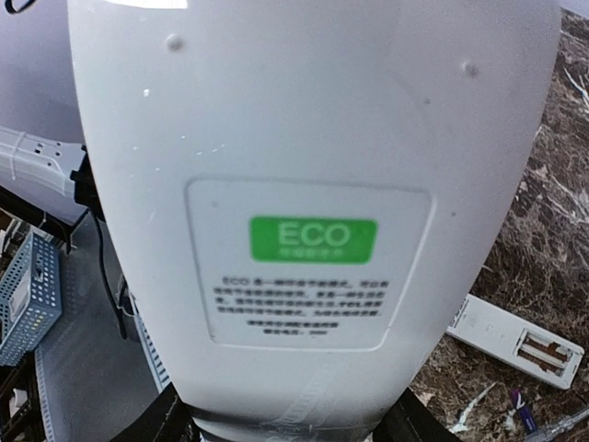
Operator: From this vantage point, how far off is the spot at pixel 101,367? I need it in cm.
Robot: Estimated at 38.8 centimeters.
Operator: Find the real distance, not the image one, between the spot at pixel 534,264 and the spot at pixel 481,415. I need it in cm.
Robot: About 13.6 centimeters.
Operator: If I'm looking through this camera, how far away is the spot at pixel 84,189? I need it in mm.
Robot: Maybe 348 millimeters.
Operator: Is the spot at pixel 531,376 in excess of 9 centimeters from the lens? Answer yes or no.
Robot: Yes
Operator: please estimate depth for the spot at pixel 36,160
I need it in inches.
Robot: The spot at pixel 36,160 sits about 12.3 inches away.
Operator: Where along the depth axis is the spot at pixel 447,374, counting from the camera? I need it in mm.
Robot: Close to 215 millimeters.
